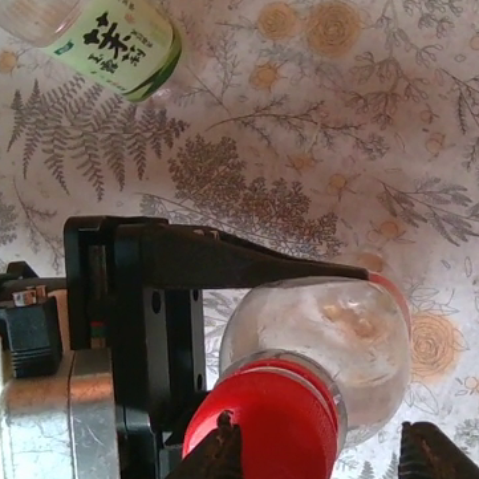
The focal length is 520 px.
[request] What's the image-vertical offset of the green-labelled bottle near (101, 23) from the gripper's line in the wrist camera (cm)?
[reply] Up by 7.0 cm
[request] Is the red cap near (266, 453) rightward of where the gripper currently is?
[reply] No
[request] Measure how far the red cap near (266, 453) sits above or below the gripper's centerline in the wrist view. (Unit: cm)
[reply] Down by 0.3 cm
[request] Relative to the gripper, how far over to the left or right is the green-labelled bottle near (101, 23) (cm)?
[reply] Left by 11.5 cm
